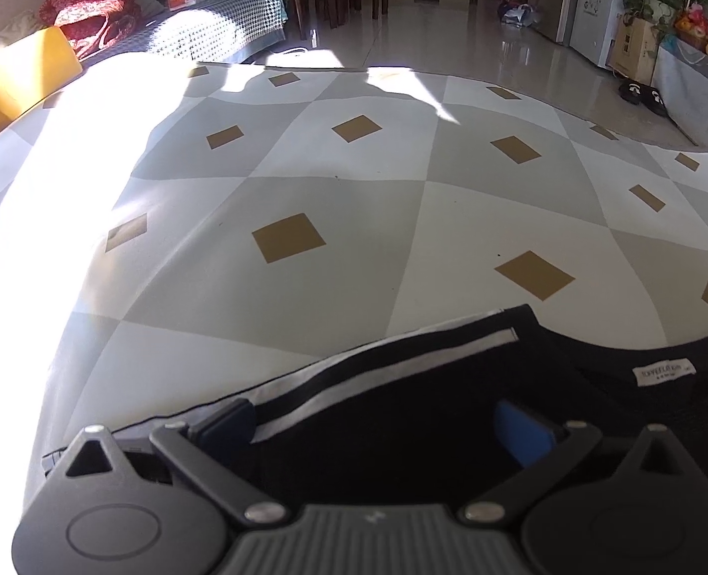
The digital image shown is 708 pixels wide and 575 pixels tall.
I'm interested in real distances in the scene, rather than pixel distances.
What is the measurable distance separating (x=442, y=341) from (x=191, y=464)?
0.12 m

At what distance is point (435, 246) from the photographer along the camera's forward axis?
24.4 cm

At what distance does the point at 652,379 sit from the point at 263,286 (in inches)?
8.80

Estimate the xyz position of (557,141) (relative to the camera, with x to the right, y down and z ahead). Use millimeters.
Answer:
(235, -177, 368)

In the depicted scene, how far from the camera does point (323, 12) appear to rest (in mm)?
1818

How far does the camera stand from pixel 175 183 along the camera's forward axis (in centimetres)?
34.4

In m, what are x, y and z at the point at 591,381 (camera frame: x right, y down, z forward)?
(0.110, 0.042, 0.142)

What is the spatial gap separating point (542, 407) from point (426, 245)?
142 mm

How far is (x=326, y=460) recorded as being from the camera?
0.433 feet

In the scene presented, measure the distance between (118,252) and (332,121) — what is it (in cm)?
26.3

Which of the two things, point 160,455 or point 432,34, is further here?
point 432,34

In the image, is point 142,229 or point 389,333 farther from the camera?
point 142,229

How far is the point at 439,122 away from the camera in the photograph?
1.221 ft

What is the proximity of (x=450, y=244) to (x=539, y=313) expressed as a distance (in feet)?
0.26

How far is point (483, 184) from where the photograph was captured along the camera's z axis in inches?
11.59

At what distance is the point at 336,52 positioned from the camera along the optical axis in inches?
57.86

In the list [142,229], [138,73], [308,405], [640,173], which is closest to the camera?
[308,405]

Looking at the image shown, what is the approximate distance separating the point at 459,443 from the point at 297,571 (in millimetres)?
96

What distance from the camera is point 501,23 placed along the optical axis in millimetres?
2408

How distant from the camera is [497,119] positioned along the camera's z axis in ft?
1.26

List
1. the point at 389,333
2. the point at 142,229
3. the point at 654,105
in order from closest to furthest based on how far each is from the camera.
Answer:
1. the point at 389,333
2. the point at 142,229
3. the point at 654,105

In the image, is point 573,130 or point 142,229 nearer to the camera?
point 142,229

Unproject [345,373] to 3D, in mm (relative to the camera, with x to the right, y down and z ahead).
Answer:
(-4, 36, 152)
